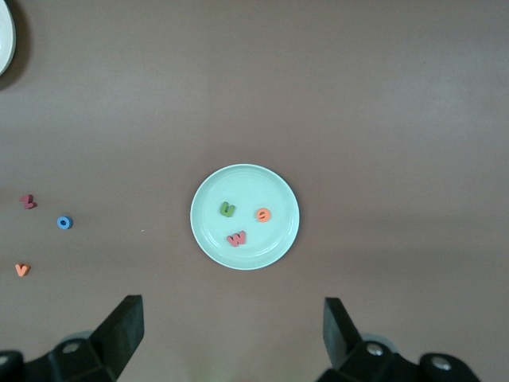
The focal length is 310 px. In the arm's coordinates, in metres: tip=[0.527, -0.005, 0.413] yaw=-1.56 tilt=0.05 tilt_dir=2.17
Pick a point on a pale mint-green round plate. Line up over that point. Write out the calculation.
Pale mint-green round plate: pixel (251, 187)
Going straight down, the gripper lands at: (258, 192)
Offset right in the picture ≈ -0.012 m
Offset up in the picture ≈ 0.009 m
Picture right, in the arm's axes = (cos(yaw), sin(yaw)) = (cos(-1.56), sin(-1.56)) = (0.011, -1.000)
Picture up, in the arm's axes = (-sin(yaw), cos(yaw)) = (1.000, 0.011)
Move = offset right × picture right + offset up × picture up = -0.012 × (0.011, -1.000) + 0.009 × (1.000, 0.011) = (0.009, 0.012) m
Goal = tip + move = (0.527, -0.005) + (0.009, 0.012) = (0.536, 0.007) m
Distance to move = √(0.009² + 0.012²) = 0.015 m
Lined up before the move (within 0.02 m)? 0.015 < 0.02, so yes
